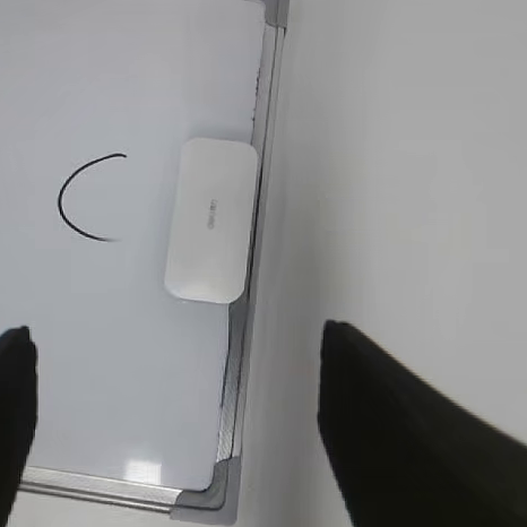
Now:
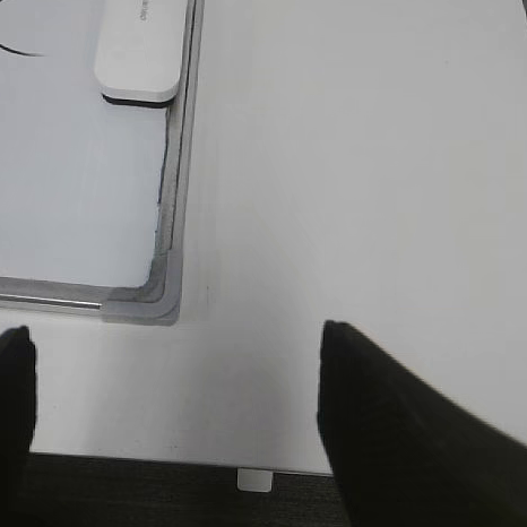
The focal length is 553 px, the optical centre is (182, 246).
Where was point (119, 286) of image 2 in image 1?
[185, 489]
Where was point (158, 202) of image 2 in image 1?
[220, 406]
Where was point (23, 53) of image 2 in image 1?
[97, 238]
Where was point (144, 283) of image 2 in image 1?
[207, 486]
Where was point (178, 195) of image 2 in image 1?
[238, 397]
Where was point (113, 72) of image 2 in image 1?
[181, 279]
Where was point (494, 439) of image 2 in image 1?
on the gripper
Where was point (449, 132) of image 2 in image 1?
[501, 327]
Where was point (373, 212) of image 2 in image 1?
hidden
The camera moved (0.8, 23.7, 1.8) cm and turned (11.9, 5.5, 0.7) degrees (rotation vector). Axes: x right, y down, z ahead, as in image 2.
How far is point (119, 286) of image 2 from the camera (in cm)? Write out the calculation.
Match in image 1: (185, 489)
Lens distortion: small
Corrected for the turn = (185, 489) rotated by (-11.9, -5.5, -0.7) degrees = (133, 644)
Shift in y = 644 − 286 = 358 px
Pixels from centre = 644 − 246 = 398 px
Depth = (focal length × move down − pixels from centre × move ahead) ÷ shift = (553 × 23.7 − 398 × 1.8) ÷ 358 = (13106.1 − 716.4) ÷ 358 = 12389.7 ÷ 358 = 34.6 cm
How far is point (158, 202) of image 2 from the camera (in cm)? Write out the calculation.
Match in image 1: (220, 406)
Lens distortion: small
Corrected for the turn = (220, 406) rotated by (-11.9, -5.5, -0.7) degrees = (171, 540)
Shift in y = 540 − 202 = 338 px
Pixels from centre = 540 − 246 = 294 px
Depth = (focal length × move down − pixels from centre × move ahead) ÷ shift = (553 × 23.7 − 294 × 1.8) ÷ 338 = (13106.1 − 529.2) ÷ 338 = 12576.9 ÷ 338 = 37.2 cm
